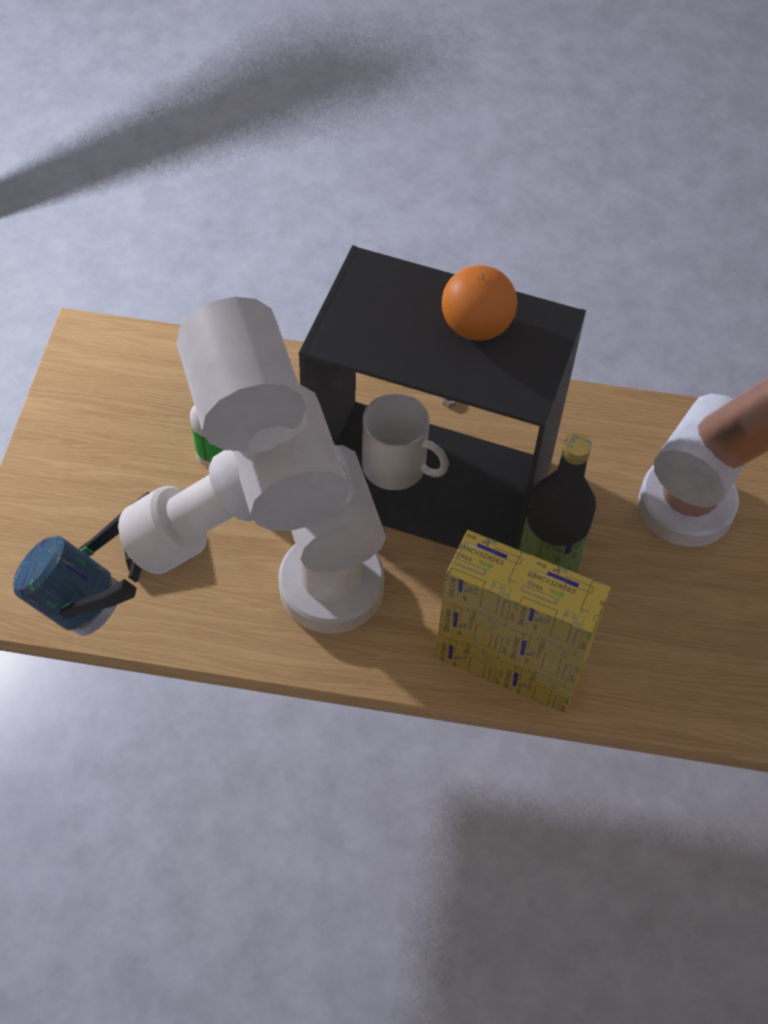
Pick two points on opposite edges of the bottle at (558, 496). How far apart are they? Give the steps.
Actual size ~ 7.4 cm
Opposite edges: (533, 489), (595, 508)
Apparent size = sqrt((595 - 533)**2 + (508 - 489)**2) = 65 px
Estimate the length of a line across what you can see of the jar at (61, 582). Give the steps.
Actual size ~ 11.6 cm
Opposite edges: (25, 556), (109, 617)
Apparent size = sqrt((109 - 25)**2 + (617 - 556)**2) = 104 px
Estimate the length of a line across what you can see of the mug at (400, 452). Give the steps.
Actual size ~ 12.2 cm
Opposite edges: (381, 396), (412, 484)
Apparent size = sqrt((412 - 381)**2 + (484 - 396)**2) = 93 px
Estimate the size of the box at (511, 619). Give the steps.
Actual size ~ 17.3 cm
Opposite edges: (443, 592), (589, 650)
Apparent size = sqrt((589 - 443)**2 + (650 - 592)**2) = 157 px
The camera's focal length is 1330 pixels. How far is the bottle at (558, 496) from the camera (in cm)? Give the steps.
Distance from the camera = focal length * actual size / apparent size = 1330 * 7.4 / 65 = 151.4 cm
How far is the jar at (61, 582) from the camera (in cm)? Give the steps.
Distance from the camera = focal length * actual size / apparent size = 1330 * 11.6 / 104 = 148.3 cm
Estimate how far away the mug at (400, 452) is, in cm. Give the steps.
Distance from the camera = focal length * actual size / apparent size = 1330 * 12.2 / 93 = 174.5 cm
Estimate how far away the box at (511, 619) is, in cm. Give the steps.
Distance from the camera = focal length * actual size / apparent size = 1330 * 17.3 / 157 = 146.6 cm
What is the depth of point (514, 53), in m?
3.273
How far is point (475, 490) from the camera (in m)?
1.755
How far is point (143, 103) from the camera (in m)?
3.145
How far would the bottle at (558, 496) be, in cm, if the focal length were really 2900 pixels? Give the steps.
Distance from the camera = focal length * actual size / apparent size = 2900 * 7.4 / 65 = 330.2 cm
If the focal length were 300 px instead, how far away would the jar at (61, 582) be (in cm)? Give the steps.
Distance from the camera = focal length * actual size / apparent size = 300 * 11.6 / 104 = 33.5 cm
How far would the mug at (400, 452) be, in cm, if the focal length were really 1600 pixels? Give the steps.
Distance from the camera = focal length * actual size / apparent size = 1600 * 12.2 / 93 = 209.9 cm
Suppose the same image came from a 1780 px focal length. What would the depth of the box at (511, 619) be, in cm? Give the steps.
Distance from the camera = focal length * actual size / apparent size = 1780 * 17.3 / 157 = 196.1 cm
